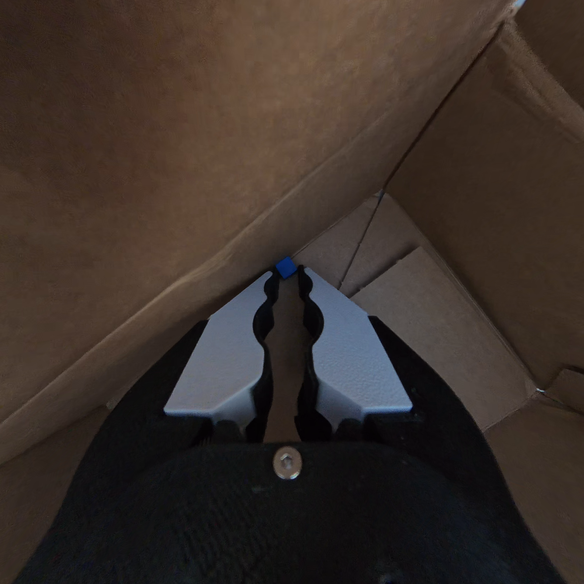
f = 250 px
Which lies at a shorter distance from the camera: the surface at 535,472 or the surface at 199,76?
the surface at 199,76
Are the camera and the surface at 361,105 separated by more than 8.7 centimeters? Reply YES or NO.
NO
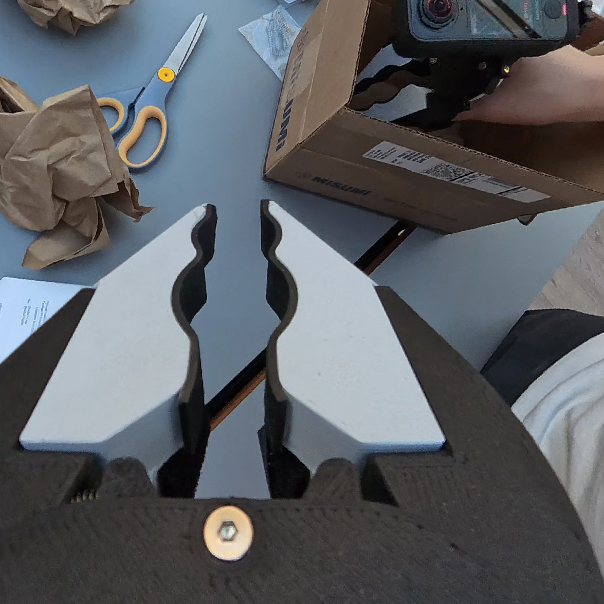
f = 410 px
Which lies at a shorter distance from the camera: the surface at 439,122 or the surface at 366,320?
the surface at 366,320
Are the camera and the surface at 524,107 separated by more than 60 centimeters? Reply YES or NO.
NO
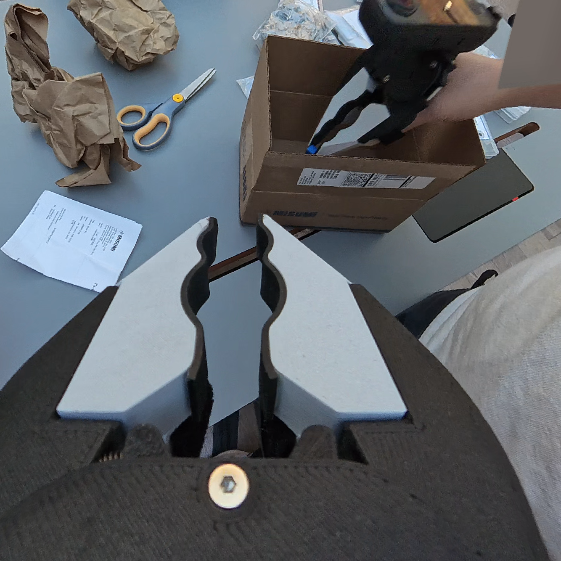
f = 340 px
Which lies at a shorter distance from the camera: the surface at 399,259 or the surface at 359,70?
the surface at 359,70
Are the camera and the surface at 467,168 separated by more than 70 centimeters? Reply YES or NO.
NO
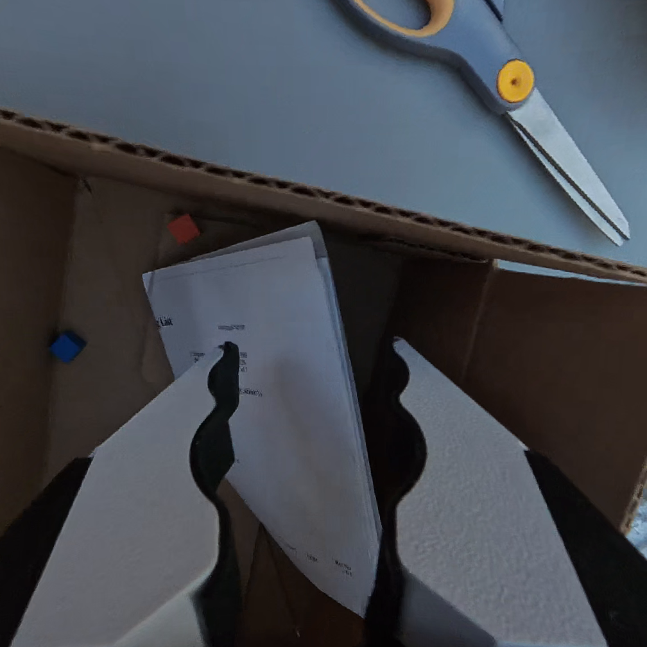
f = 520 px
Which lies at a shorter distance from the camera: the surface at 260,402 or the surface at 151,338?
the surface at 260,402
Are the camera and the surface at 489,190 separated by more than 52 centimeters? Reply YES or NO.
NO
